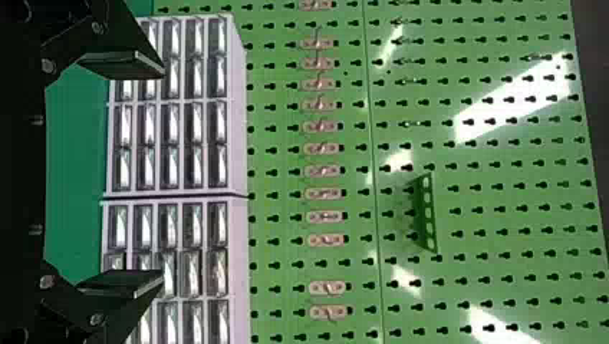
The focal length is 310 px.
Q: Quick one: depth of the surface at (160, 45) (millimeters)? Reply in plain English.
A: Roughly 553 mm.
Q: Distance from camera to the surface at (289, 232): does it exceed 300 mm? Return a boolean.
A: True
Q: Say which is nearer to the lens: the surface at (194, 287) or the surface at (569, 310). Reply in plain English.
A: The surface at (194, 287), I think.
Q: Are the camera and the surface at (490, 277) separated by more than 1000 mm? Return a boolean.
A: False
